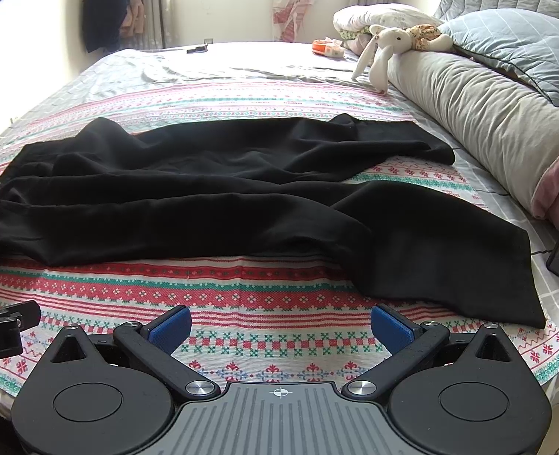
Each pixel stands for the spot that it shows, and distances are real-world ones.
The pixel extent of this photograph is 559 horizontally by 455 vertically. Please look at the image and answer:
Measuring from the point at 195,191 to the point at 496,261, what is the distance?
1.158 feet

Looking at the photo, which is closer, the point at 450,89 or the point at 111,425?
the point at 111,425

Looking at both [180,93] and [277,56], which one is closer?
[180,93]

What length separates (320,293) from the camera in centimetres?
22.6

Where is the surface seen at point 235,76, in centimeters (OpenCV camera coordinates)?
(-12.7, -43.7, 70.8)

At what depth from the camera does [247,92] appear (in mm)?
597

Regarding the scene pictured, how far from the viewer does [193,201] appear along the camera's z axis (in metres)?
0.251

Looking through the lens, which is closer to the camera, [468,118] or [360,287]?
[360,287]

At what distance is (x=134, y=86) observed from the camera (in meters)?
0.706

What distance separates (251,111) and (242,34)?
2156 mm

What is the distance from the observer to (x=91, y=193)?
278mm

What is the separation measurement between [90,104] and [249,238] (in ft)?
2.508

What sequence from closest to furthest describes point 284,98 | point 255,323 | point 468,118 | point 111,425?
point 111,425 → point 255,323 → point 468,118 → point 284,98

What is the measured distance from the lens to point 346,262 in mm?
213

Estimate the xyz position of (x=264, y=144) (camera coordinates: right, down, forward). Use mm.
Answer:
(-22, -123, 394)

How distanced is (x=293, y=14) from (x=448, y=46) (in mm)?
1859

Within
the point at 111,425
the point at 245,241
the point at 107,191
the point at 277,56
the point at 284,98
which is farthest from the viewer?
the point at 277,56

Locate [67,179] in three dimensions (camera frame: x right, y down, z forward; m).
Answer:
(-0.279, -0.068, 0.283)

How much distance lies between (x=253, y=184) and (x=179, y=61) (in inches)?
39.56

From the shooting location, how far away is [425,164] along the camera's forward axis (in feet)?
1.329

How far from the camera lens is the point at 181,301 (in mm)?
216

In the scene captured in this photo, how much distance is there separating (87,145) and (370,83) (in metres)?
0.778

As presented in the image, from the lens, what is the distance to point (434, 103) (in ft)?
1.681
